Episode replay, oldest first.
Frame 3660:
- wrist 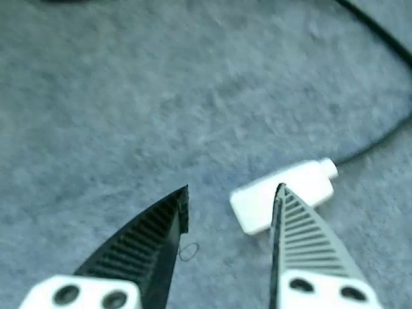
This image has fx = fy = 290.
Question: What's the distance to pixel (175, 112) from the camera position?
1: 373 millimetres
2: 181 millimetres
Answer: 2

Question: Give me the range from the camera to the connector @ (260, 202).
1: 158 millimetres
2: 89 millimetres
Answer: 1

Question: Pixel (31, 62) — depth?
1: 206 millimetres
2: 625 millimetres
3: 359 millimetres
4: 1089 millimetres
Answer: 1

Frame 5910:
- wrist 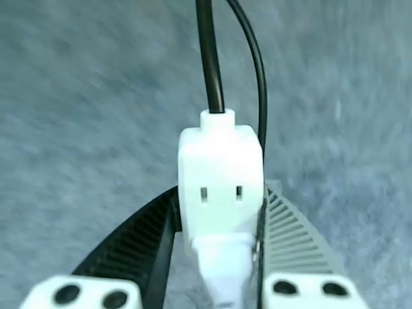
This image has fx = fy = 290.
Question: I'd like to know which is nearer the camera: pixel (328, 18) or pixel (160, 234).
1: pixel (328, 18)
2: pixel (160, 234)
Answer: 2

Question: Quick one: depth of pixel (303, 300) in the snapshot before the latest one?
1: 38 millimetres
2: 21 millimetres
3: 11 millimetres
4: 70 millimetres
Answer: 4

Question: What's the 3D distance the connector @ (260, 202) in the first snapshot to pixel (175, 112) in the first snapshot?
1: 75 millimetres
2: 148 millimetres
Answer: 1

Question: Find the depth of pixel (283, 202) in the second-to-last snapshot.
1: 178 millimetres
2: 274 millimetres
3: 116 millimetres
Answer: 3

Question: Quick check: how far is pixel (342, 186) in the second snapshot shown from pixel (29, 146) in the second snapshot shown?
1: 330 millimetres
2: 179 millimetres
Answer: 2

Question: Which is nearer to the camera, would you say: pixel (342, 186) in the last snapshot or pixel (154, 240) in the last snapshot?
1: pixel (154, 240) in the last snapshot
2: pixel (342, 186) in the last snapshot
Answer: 1

